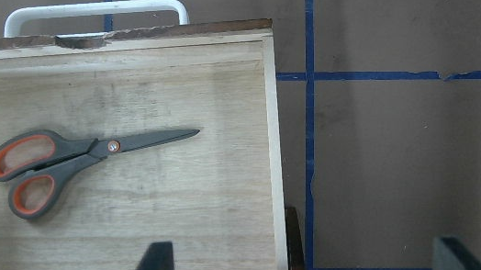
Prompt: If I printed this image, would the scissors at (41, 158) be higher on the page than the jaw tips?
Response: Yes.

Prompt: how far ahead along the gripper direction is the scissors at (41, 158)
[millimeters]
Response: Estimated 227 mm.

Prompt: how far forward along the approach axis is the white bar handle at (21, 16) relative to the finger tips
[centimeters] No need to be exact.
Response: Roughly 23 cm.

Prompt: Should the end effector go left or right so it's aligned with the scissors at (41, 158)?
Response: I'd say left.

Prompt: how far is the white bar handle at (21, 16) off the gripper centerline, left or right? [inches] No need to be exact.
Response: About 9 in to the left.

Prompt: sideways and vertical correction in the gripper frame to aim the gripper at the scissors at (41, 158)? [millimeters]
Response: You'd move 223 mm to the left and 26 mm down.

